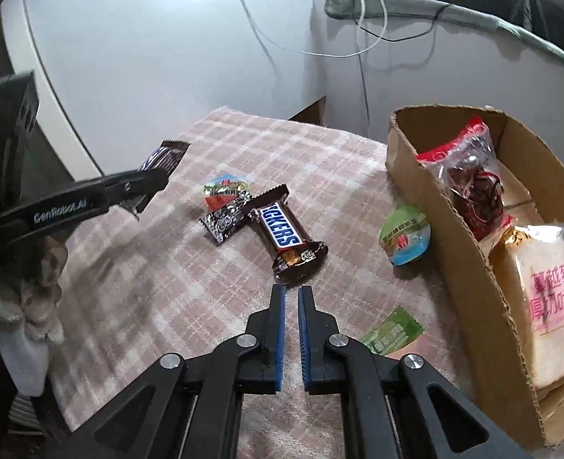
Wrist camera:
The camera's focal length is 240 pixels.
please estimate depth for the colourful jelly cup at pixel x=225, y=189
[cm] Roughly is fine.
Approximately 22cm.
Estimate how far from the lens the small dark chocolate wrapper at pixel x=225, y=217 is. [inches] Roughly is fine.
Approximately 8in.
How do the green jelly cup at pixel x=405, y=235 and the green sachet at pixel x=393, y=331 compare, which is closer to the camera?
The green sachet.
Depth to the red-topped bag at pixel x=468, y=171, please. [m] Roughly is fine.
Approximately 0.11m.
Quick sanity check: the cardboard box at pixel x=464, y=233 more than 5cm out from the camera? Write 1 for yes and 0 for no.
1
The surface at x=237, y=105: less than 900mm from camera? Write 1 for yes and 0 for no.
1
